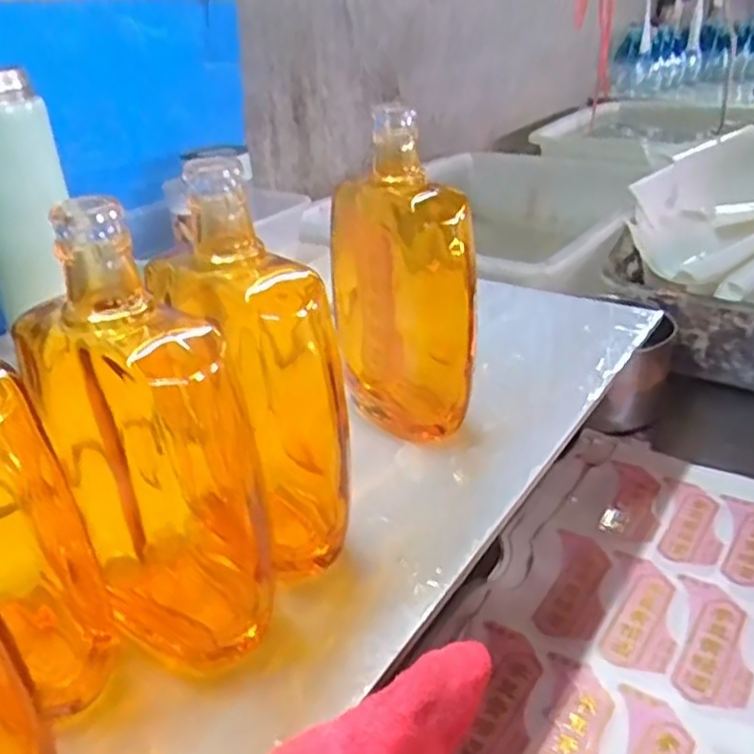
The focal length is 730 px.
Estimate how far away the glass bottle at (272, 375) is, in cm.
34.5
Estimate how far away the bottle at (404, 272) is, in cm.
44.6
